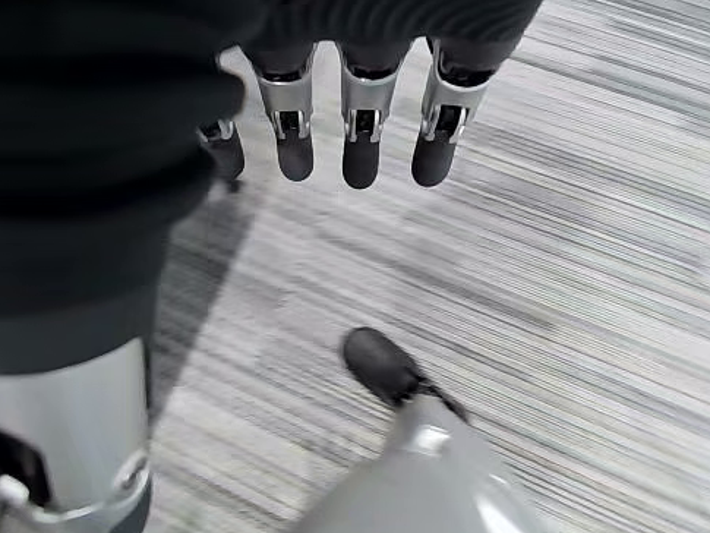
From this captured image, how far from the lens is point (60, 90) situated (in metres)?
0.051

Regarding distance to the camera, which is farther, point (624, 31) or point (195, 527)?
point (624, 31)

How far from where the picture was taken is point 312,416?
59.1 centimetres

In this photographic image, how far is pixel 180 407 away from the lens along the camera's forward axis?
60.1 centimetres

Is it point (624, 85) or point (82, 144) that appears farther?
point (624, 85)

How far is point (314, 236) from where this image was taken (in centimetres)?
63.5

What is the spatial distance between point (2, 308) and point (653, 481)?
68.6 cm

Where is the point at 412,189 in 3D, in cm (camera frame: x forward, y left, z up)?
(64.0, -7.6, 10.4)

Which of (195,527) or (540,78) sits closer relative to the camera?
(195,527)

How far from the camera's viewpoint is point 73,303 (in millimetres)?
64

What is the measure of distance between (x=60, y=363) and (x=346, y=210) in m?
0.576

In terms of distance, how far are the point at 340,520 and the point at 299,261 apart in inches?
19.19

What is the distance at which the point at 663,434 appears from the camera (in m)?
0.568

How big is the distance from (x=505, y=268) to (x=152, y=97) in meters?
0.596

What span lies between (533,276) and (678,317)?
0.175 meters

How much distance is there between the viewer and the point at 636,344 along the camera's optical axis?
588 mm

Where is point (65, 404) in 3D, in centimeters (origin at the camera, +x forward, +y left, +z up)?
(8.0, 5.3, -2.5)

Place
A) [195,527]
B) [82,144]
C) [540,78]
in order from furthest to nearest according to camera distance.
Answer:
1. [540,78]
2. [195,527]
3. [82,144]

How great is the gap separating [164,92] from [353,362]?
551 millimetres

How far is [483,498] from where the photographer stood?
0.893ft

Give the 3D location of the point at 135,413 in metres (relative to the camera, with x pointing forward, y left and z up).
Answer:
(0.100, 0.050, -0.033)

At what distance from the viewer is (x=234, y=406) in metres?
0.598

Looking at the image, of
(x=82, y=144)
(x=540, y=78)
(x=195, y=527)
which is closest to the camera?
(x=82, y=144)
